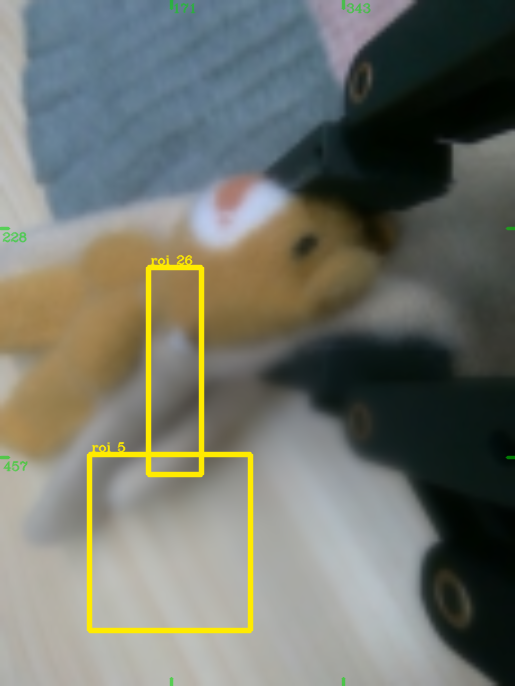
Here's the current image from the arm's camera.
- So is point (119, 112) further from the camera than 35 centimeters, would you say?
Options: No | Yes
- No
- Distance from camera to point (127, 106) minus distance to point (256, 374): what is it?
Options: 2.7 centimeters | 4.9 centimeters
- 4.9 centimeters
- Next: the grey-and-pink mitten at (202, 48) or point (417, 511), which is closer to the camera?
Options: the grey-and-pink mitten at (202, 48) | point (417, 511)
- point (417, 511)
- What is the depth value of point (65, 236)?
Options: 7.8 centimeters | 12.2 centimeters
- 12.2 centimeters
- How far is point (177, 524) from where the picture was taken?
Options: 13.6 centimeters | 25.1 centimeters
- 13.6 centimeters
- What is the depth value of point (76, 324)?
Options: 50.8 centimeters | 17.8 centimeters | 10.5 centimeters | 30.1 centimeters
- 10.5 centimeters
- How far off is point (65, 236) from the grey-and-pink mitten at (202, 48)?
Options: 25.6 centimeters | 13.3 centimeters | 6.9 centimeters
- 6.9 centimeters
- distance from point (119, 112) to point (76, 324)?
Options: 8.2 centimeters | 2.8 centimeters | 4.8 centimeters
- 8.2 centimeters
